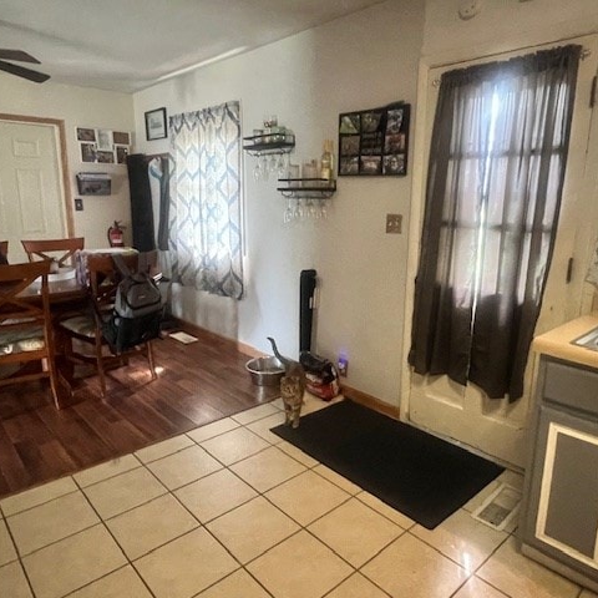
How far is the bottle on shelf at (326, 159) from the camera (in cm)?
288.9
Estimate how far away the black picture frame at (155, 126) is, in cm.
445.7
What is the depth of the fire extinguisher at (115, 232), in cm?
477.3
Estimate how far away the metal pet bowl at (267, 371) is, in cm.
326.6
